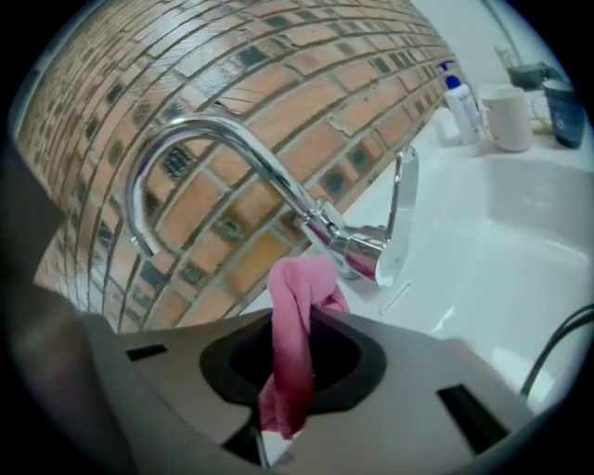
the spot at (268, 123) distance from viewpoint ... 159 mm.
3D dist the spot at (393, 150) to the lever handle seen at (401, 218) ... 230 mm.
Euclidean distance the spot at (227, 261) to the spot at (378, 136) ... 330 mm.
depth to the spot at (393, 150) ... 215 mm.
the lever handle seen at (401, 218) depth value ... 85 mm.
distance from camera to the spot at (207, 121) ... 82 mm.
